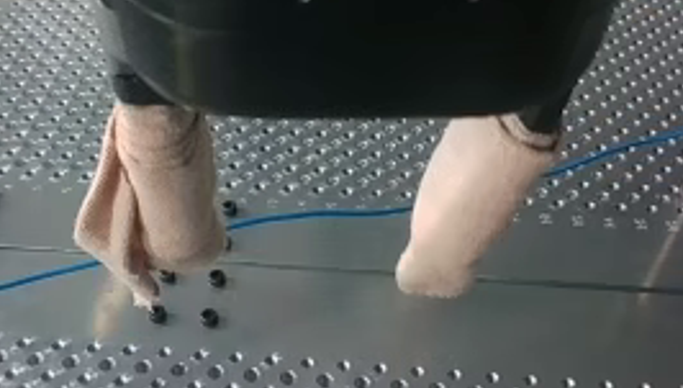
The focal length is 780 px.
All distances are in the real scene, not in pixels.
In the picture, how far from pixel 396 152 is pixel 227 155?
121 mm

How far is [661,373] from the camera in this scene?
44.1 centimetres

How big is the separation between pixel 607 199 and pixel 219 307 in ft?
0.889

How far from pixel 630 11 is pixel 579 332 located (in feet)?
1.223

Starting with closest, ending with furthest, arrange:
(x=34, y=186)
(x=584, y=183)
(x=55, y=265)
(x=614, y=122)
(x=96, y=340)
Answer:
(x=96, y=340) < (x=55, y=265) < (x=34, y=186) < (x=584, y=183) < (x=614, y=122)

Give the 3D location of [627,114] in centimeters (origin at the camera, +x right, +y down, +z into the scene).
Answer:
(21.4, -6.0, 60.8)

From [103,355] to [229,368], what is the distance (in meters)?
0.071

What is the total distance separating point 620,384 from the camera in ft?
1.426

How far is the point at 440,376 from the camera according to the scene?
0.430m

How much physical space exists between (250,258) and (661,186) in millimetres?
285

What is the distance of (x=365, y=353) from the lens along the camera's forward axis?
1.434 feet

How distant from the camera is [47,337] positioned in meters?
0.430

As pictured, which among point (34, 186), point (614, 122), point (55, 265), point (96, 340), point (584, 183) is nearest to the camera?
point (96, 340)

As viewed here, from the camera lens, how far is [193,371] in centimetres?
42.0

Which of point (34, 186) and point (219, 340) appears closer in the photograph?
point (219, 340)

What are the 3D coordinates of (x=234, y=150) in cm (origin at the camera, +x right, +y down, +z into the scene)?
(-7.7, -3.1, 55.6)

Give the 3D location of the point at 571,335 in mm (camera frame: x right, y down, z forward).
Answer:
(130, 80, 456)

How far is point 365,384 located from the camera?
426 mm

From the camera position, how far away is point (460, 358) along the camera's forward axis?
440 mm

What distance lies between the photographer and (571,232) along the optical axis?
516 millimetres

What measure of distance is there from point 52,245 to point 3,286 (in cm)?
4.1

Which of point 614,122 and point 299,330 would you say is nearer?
point 299,330

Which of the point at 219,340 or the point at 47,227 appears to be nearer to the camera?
the point at 219,340
